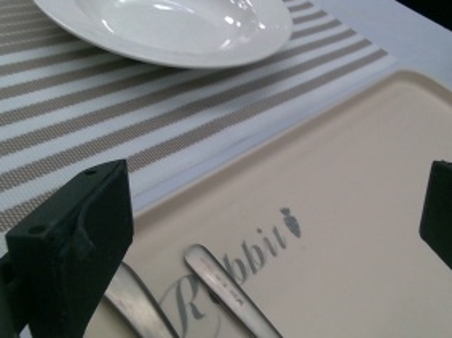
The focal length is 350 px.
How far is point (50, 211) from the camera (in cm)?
6.8
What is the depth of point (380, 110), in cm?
30.8
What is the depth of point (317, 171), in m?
0.236
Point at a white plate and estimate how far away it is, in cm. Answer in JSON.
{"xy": [181, 24], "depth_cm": 31.5}
